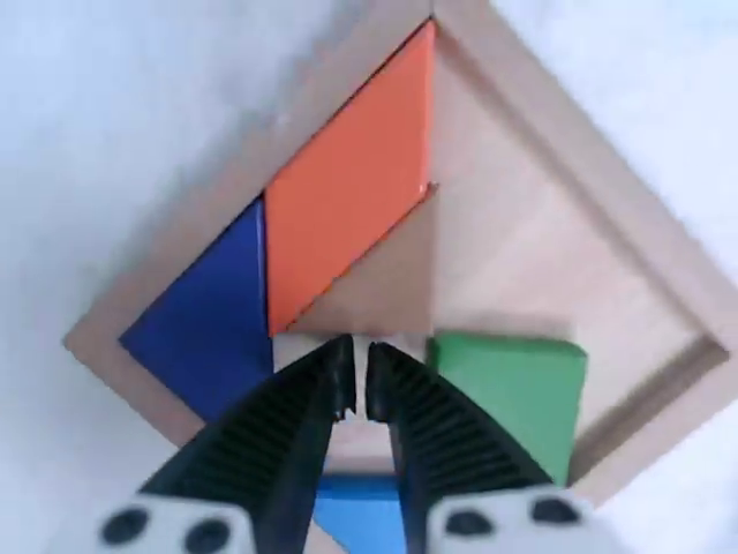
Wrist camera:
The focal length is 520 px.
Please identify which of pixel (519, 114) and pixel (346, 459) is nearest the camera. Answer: Pixel (519, 114).
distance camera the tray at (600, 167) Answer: Around 11.6cm.
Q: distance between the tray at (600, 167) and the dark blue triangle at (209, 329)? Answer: Around 9.7cm.
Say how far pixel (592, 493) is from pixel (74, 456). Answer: Around 13.3cm.
